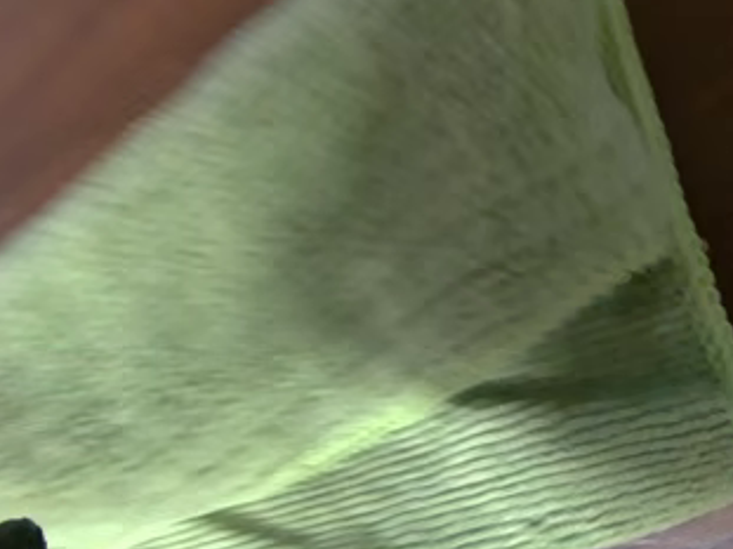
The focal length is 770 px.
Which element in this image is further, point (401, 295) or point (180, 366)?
point (180, 366)

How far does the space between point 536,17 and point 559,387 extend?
0.214ft

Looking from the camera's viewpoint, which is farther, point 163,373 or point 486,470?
point 163,373

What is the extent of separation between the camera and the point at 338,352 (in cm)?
15.5

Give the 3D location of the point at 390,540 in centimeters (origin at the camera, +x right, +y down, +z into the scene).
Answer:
(0.5, 5.3, 15.0)

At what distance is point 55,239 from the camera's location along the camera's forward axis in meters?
0.195

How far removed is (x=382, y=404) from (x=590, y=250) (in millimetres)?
50

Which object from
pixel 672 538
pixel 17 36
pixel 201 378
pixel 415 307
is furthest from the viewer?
pixel 17 36

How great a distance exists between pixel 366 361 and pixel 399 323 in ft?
0.035

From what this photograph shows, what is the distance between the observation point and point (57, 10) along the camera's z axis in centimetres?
19.4

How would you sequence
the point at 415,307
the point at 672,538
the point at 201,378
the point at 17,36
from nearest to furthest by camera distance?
the point at 672,538 → the point at 415,307 → the point at 201,378 → the point at 17,36

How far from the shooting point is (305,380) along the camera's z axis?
158mm

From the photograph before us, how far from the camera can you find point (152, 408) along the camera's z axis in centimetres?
17.6

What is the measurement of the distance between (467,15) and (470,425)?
75 mm

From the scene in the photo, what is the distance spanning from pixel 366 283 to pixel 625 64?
6.2 centimetres

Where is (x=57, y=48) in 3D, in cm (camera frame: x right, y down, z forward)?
(-7.5, -5.5, 19.5)

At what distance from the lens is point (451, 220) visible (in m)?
0.143

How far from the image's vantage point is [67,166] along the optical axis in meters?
0.193

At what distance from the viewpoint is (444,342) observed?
5.65 inches

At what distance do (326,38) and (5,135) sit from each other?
0.098 metres

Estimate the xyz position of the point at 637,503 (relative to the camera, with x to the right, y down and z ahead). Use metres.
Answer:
(0.047, 0.040, 0.127)

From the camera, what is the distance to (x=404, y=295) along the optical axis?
14.7 centimetres

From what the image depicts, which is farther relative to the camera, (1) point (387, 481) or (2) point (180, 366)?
(2) point (180, 366)
